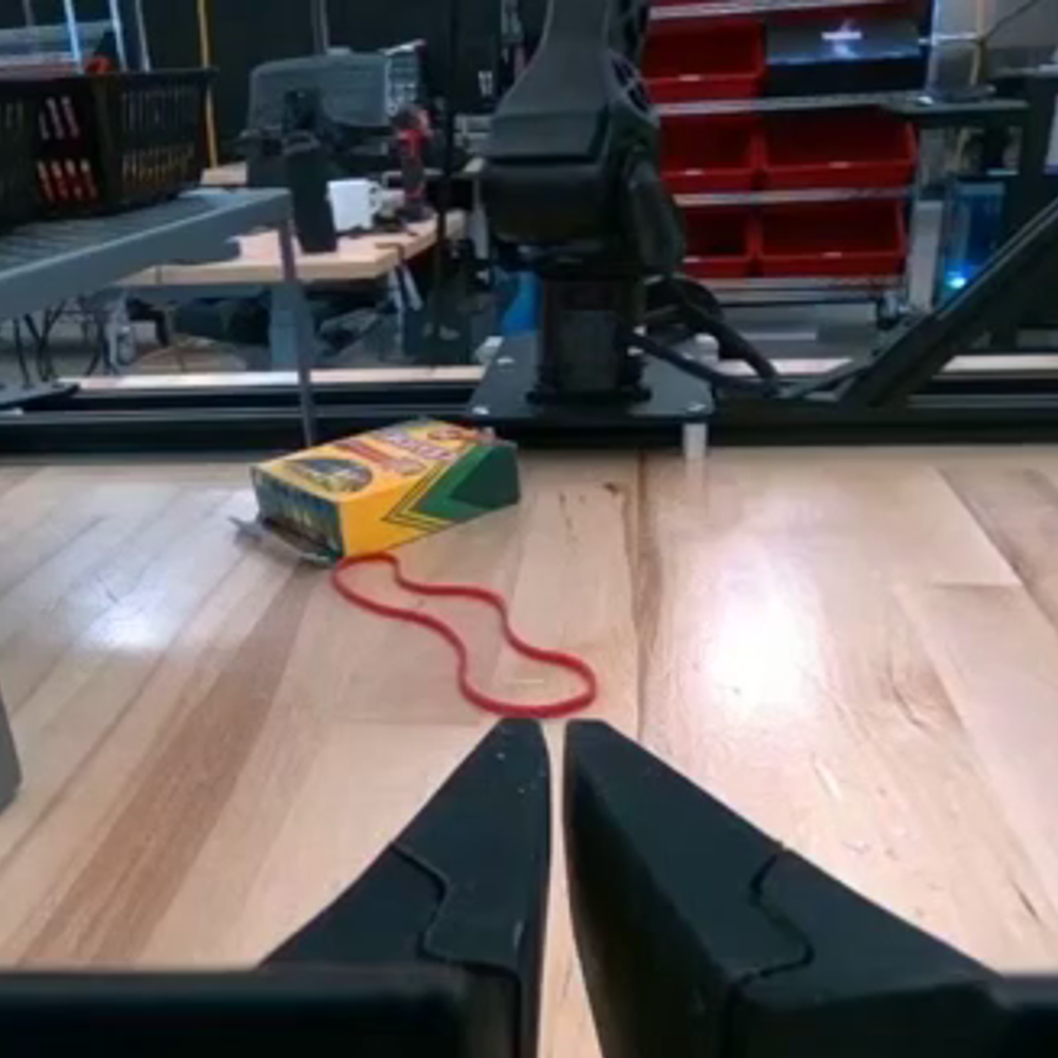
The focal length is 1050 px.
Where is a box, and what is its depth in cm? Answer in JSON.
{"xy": [370, 490], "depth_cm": 43.2}
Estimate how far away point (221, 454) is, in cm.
57.5
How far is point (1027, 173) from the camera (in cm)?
318.8
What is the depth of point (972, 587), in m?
0.38
